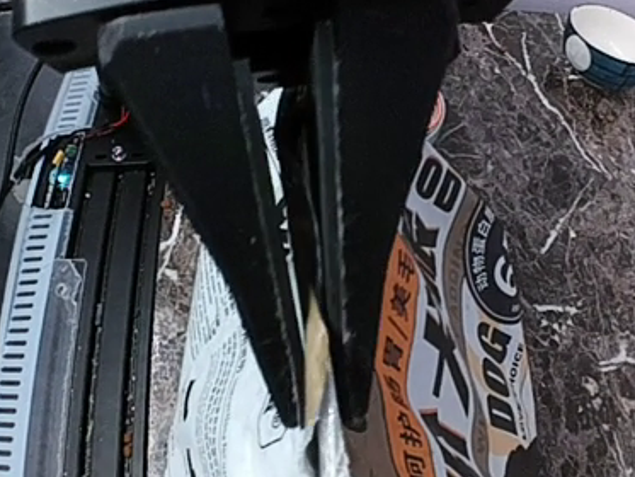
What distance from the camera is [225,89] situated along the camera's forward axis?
8.2 centimetres

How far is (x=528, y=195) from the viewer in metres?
0.510

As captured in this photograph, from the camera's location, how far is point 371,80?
84mm

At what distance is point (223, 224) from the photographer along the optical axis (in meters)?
0.090

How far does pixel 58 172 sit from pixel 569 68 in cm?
56.7

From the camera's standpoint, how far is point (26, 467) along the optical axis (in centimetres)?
35.3

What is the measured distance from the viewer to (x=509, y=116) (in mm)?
568

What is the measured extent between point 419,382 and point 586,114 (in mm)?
507

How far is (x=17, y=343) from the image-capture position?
0.405 m

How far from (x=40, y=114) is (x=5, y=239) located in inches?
6.07

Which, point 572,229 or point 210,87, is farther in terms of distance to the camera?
point 572,229

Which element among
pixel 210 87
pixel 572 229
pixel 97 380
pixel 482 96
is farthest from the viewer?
pixel 482 96

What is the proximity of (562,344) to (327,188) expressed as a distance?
0.396 m

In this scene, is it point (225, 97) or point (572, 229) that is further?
point (572, 229)

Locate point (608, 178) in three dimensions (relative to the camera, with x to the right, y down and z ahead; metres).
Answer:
(0.289, -0.059, 0.528)

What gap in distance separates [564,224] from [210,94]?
47.5cm

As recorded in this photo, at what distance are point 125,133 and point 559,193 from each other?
411mm

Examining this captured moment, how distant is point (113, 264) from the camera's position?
450 millimetres

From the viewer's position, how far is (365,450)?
13.3 centimetres

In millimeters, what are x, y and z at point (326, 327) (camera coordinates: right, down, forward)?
(1, 16, 102)

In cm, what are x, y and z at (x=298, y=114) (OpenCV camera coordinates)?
(-0.3, -2.2, 10.2)

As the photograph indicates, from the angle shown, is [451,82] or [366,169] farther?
[451,82]

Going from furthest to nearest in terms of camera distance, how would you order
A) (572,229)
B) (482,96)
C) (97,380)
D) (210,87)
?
(482,96) → (572,229) → (97,380) → (210,87)
